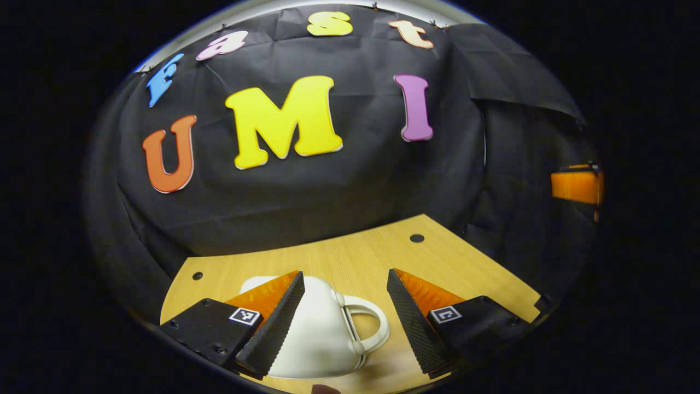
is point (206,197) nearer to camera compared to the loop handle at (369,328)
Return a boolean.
false
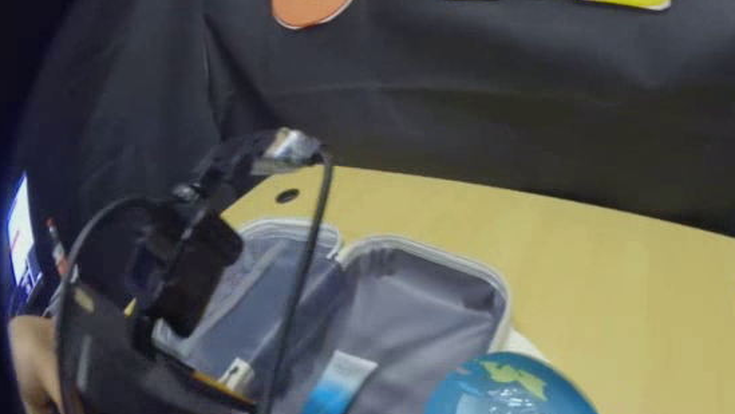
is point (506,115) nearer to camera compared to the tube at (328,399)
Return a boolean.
false
